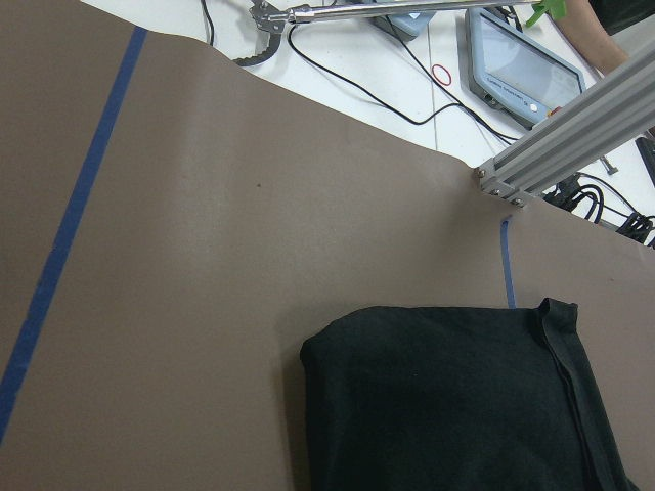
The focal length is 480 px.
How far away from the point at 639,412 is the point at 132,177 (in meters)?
0.56

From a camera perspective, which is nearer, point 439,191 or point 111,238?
point 111,238

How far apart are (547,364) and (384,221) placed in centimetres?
21.1

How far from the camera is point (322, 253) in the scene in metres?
0.40

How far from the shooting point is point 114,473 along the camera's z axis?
0.27m

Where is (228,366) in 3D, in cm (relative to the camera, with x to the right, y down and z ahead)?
(-6.7, 8.0, 32.1)

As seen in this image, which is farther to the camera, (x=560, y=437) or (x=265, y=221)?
(x=560, y=437)

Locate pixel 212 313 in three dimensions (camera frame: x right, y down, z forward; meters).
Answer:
(-0.080, 0.045, 0.330)

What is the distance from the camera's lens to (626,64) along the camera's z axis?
39.4 centimetres

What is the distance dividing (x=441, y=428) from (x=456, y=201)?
235 millimetres

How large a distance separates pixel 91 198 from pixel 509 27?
2.842 ft

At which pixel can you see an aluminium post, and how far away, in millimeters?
(574, 122), 432 millimeters

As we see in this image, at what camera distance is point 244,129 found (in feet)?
1.33

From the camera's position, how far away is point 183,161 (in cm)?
36.6

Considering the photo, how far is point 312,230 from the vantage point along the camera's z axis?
1.308 ft

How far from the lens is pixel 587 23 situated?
42.57 inches

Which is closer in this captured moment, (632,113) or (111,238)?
(111,238)

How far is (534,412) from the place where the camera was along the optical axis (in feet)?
1.40
